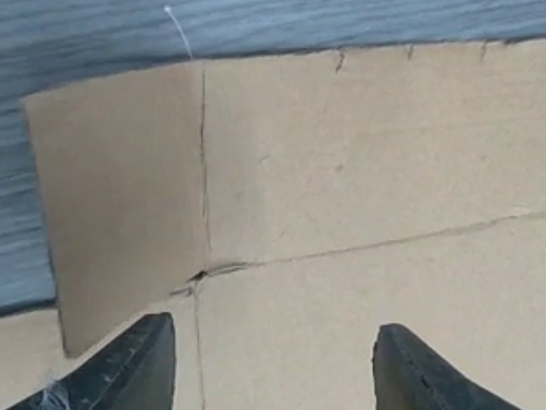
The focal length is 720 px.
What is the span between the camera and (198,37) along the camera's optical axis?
0.187 m

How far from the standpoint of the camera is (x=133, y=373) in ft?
0.359

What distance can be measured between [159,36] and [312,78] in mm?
44

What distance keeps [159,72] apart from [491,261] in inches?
5.11

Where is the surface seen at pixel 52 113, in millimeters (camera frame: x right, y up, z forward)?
(-53, 22, 176)

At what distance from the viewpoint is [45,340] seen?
0.612 ft

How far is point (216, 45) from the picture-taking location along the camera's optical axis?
0.622ft

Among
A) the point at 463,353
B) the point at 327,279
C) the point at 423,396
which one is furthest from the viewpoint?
the point at 463,353

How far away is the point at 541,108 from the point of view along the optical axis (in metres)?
0.238

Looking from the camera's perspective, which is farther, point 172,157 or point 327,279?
point 327,279

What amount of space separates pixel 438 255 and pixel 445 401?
0.142 m

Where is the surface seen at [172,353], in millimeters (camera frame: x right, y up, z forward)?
(-21, -31, 149)

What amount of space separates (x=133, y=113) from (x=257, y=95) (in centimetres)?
3.4

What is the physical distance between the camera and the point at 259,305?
0.210 m

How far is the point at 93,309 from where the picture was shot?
0.190 m

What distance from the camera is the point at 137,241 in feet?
0.627

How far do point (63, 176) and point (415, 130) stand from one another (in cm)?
10.4

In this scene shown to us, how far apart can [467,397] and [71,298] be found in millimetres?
120

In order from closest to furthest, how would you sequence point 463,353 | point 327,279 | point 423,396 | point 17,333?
point 423,396 < point 17,333 < point 327,279 < point 463,353

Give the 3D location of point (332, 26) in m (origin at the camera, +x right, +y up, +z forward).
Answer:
(0.017, 0.049, 0.202)

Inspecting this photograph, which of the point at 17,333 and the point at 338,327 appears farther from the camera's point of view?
the point at 338,327

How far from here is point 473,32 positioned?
221 mm
